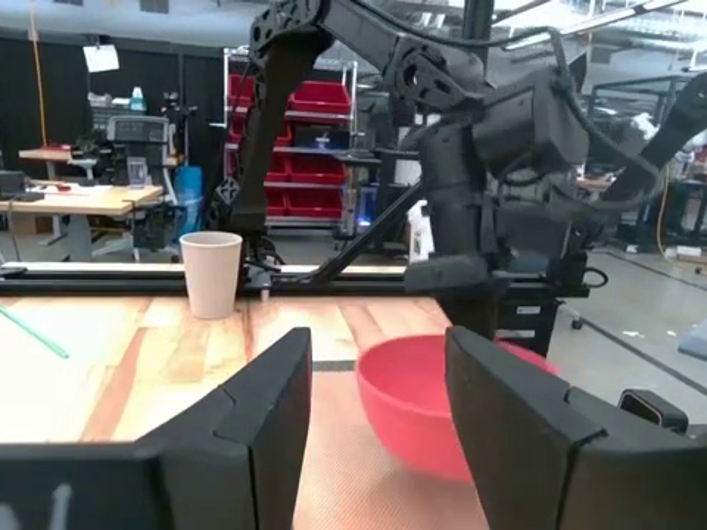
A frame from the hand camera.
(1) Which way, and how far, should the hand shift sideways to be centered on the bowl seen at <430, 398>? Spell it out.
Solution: right by seven centimetres
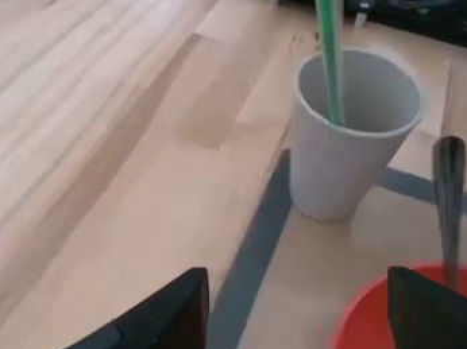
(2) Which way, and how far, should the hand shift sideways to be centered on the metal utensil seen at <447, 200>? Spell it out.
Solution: right by nine centimetres
